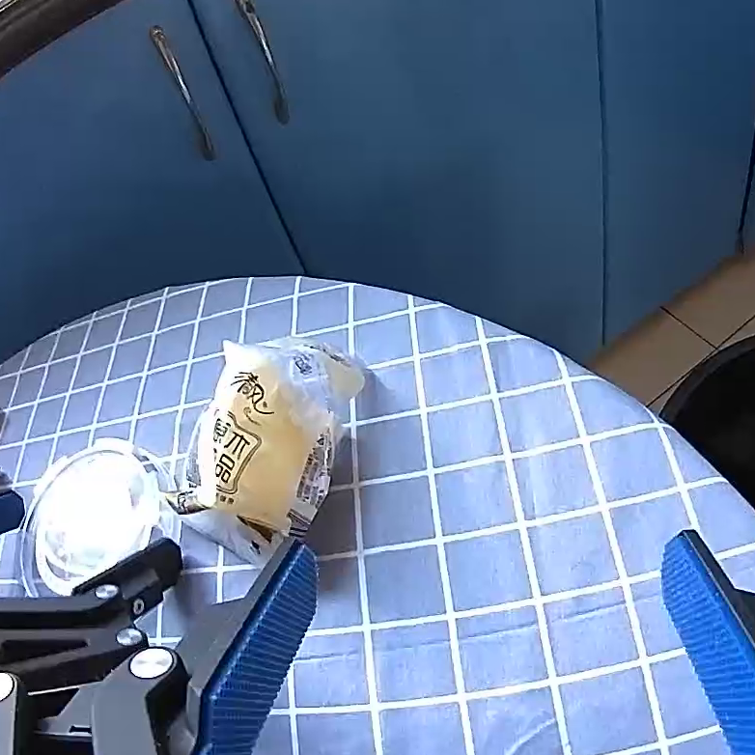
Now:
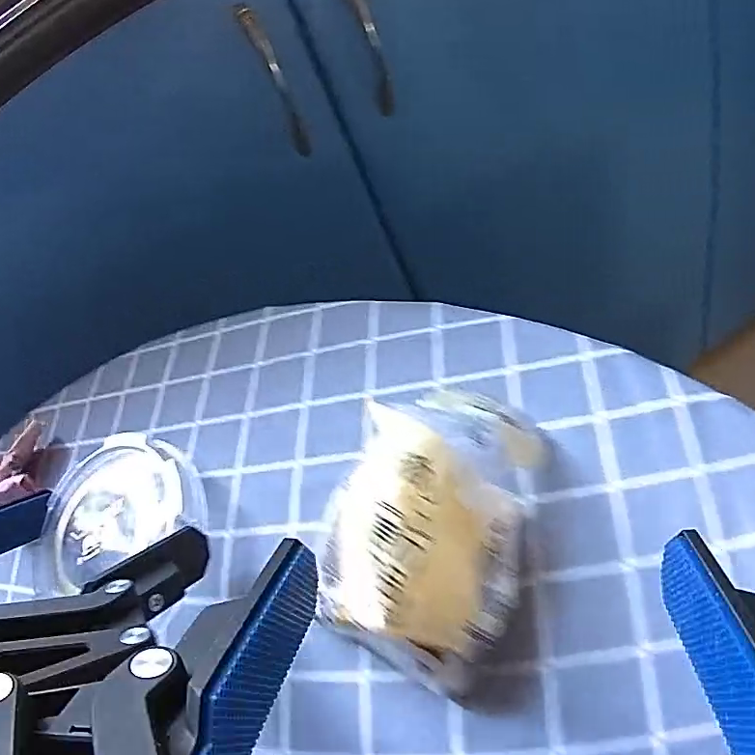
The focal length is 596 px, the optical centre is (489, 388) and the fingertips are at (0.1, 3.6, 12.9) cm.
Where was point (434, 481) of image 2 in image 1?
[264, 396]
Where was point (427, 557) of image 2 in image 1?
[254, 452]
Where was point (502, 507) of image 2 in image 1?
[326, 425]
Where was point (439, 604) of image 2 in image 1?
[266, 493]
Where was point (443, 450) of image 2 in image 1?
[273, 373]
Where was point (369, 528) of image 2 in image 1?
[212, 430]
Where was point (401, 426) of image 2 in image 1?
[241, 356]
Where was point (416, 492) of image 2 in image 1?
[248, 403]
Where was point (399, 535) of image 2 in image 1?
[230, 431]
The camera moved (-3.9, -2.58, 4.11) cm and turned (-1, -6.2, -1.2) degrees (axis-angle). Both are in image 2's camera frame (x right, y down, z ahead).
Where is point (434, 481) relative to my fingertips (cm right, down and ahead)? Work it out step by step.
Same point in image 1: (264, 396)
Lens distortion: too large to triangulate
Depth by eye ≈ 14.9 cm
Right of the camera = (x − centre x) × depth ÷ focal length = (434 − 489) × 14.9 ÷ 596 = -1.4 cm
Down from the camera = (y − centre y) × depth ÷ focal length = (481 − 388) × 14.9 ÷ 596 = 2.3 cm
From the fingertips = (right, down, depth) − fingertips = (-1.4, 2.3, 14.9) − (0.1, 3.6, 12.9) = (-1.5, -1.3, 2.0) cm
If I closed now, would that point be between the fingertips? no
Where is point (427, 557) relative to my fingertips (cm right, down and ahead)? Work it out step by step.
Same point in image 1: (254, 452)
Lens distortion: small
Without the rotation = (254, 452) rotated by (1, 6.2, 1.2) degrees = (325, 435)
Disparity in y = 435 − 557 = -122 px
Pixels from centre = 435 − 388 = 47 px
Depth = (focal length × move down − pixels from centre × move ahead) ÷ disparity = (596 × (-2.58) − 47 × 4.11) ÷ (-122) = (-1537.68 − 193.17) ÷ (-122) = -1730.85 ÷ (-122) = 14.2 cm
Right of the camera ≈ -1.5 cm
Down from the camera ≈ 4.2 cm
From the fingertips = (right, down, depth) − fingertips = (-1.5, 4.2, 14.2) − (0.1, 3.6, 12.9) = (-1.6, 0.6, 1.3) cm
If I closed now, would that point be between the fingertips? maybe
